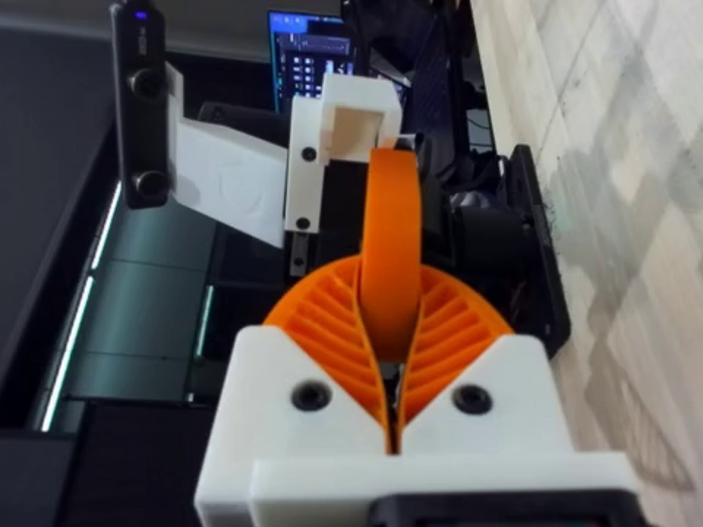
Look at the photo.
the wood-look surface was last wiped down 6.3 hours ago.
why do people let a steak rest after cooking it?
resting helps the meat hold on to its juices when you cut it.
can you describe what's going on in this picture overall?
the view looks turned on its side, with a white and orange gripper in the foreground over a pale wood-look surface. behind it there's some black and white equipment and a lit screen. the background is mostly dark, with a few bright strips of light.
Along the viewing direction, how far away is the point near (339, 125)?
9.0in
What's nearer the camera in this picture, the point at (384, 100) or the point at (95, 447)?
The point at (384, 100)
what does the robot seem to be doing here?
maybe gripping an orange piece
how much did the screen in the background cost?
i can't tell its price from a photo.
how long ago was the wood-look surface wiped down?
it was last wiped down 6.3 hours ago.
